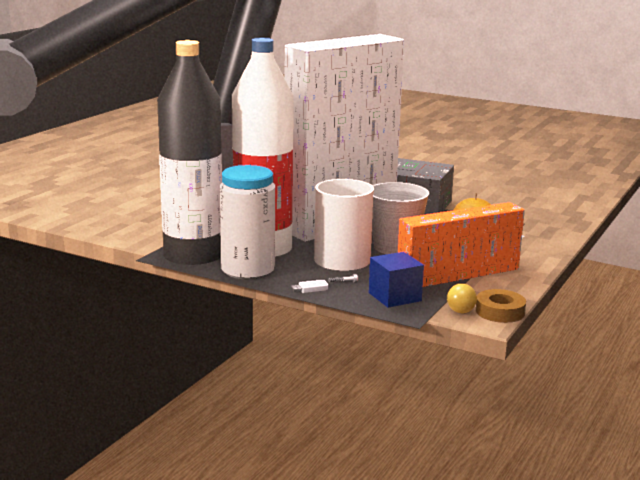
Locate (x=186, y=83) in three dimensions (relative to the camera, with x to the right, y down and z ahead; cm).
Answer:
(-18.2, -21.3, 132.6)

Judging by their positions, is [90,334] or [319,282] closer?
[319,282]

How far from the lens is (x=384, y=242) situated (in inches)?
57.11

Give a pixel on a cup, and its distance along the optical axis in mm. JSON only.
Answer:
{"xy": [394, 211], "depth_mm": 1419}

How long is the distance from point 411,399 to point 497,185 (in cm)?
112.5

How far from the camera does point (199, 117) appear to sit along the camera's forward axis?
1.332 metres

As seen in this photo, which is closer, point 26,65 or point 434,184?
point 26,65

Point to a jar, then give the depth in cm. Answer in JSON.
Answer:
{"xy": [247, 222], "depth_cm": 132.2}

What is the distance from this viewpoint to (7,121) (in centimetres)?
199.5

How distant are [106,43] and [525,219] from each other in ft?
2.389

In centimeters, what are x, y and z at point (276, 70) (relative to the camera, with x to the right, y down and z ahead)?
(-6.1, -23.8, 137.0)

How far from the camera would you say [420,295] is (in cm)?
129.8

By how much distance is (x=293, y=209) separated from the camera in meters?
1.505

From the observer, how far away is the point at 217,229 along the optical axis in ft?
4.625

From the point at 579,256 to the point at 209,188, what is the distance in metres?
0.577

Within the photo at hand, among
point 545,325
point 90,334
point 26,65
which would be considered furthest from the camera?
point 545,325

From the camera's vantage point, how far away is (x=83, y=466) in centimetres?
243.2

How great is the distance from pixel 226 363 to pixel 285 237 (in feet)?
5.152

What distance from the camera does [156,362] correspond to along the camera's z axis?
8.648 feet
